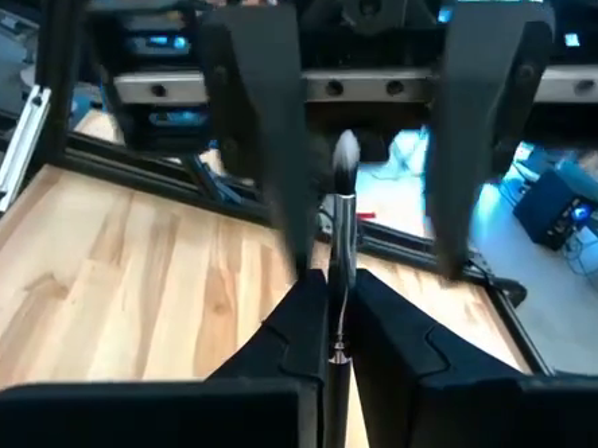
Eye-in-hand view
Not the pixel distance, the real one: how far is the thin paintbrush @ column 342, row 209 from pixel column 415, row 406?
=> About 1.9 in apart.
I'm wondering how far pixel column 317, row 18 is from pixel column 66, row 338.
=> I'd say 14.9 in.
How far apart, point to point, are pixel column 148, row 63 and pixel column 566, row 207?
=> That's roughly 141.0 in.
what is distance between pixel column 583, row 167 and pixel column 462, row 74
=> Somewhere around 164.5 in.
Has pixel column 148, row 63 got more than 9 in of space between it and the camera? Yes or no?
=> No.
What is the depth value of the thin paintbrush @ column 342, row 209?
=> About 3.9 in.
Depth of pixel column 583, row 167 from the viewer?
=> Maybe 140.0 in.
